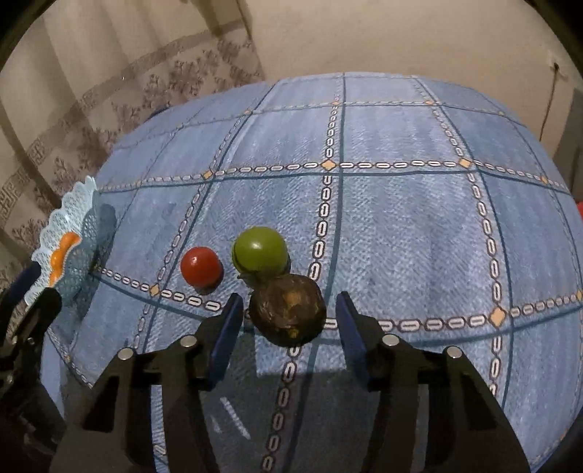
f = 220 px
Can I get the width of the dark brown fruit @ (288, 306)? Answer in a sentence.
The dark brown fruit @ (288, 306) has a width of 40 millimeters.
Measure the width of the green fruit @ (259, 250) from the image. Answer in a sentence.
From the image, the width of the green fruit @ (259, 250) is estimated at 33 millimeters.
